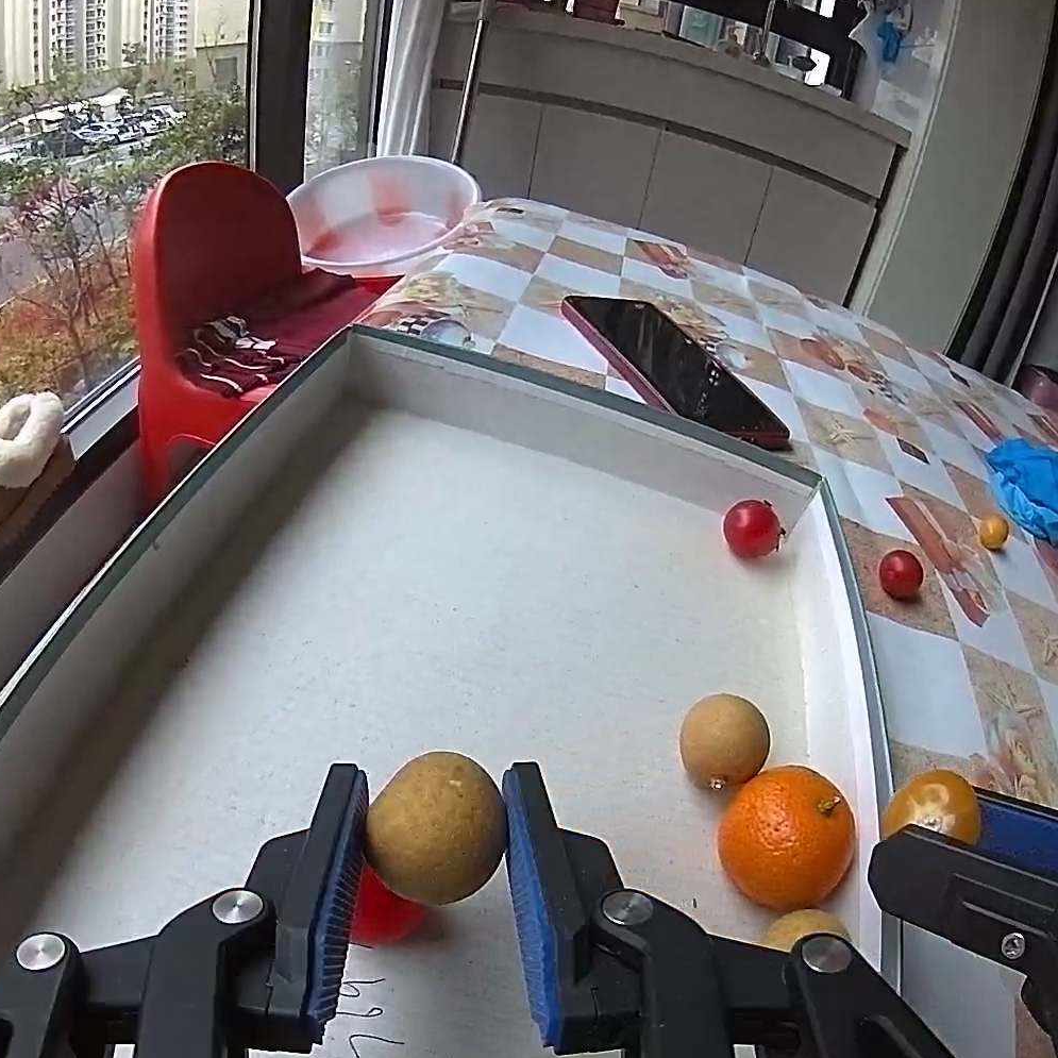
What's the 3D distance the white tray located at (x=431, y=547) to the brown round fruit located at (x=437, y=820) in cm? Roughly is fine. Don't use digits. thirteen centimetres
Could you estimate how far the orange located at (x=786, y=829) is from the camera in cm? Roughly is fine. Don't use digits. thirteen centimetres
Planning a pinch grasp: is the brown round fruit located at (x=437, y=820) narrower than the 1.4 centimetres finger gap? no
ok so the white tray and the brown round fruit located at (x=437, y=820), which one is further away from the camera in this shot the white tray
